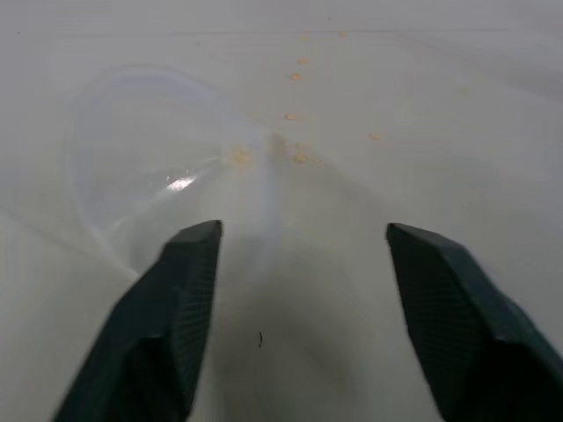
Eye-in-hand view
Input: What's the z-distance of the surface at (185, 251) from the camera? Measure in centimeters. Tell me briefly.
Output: Close to 7.6 centimetres.
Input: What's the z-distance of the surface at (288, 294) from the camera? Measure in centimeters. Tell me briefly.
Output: Close to 10.7 centimetres.
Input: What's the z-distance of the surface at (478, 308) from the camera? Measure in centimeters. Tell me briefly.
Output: Close to 6.1 centimetres.
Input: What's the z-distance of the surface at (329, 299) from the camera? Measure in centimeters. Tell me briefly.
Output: Close to 10.6 centimetres.
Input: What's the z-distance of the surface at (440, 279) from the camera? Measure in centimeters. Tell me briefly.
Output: Close to 7.2 centimetres.
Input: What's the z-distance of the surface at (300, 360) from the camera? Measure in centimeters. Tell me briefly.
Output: Close to 9.6 centimetres.
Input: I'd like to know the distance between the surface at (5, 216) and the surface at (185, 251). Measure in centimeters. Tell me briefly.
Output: Roughly 8.4 centimetres.
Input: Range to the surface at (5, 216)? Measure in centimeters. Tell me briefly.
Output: I'd estimate 11.7 centimetres.
